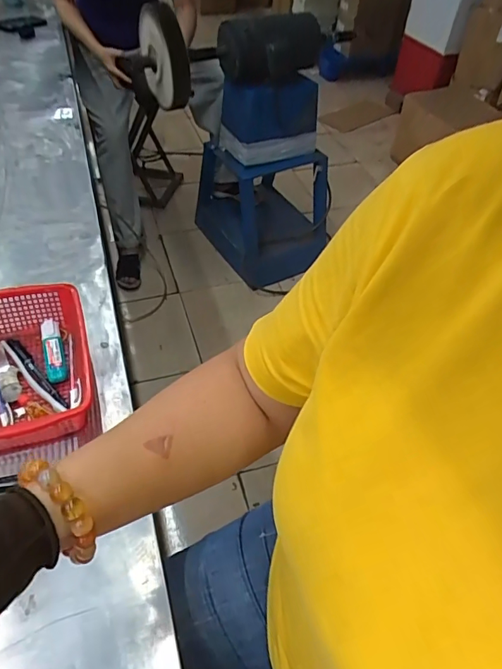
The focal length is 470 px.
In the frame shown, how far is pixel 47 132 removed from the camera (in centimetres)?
107.8

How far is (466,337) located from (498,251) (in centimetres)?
3.9

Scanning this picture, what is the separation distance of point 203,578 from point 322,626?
0.956 ft

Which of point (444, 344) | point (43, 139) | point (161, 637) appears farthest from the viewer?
point (43, 139)

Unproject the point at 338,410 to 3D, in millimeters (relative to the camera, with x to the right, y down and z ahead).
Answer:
(45, 39, 238)

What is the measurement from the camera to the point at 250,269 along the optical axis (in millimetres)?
1843

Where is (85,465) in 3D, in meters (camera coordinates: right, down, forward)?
(-0.099, 0.078, 0.277)

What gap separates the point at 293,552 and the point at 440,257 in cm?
17.3

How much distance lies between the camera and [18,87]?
46.14 inches

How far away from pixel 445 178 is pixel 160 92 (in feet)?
4.609

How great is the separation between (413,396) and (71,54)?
66.18 inches

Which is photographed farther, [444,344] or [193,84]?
[193,84]

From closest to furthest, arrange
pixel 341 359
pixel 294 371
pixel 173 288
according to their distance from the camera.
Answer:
pixel 341 359
pixel 294 371
pixel 173 288

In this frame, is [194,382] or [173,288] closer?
[194,382]

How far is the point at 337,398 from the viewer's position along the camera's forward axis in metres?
0.240

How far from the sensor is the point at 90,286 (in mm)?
725

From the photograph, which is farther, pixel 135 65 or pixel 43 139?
pixel 135 65

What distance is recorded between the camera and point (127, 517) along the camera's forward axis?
11.83 inches

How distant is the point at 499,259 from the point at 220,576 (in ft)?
1.392

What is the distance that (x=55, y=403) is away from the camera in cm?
57.0

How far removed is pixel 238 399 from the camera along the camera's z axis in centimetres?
34.1

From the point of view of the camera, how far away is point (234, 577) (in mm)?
481

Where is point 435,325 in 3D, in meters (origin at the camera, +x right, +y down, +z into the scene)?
(0.084, -0.004, 0.214)
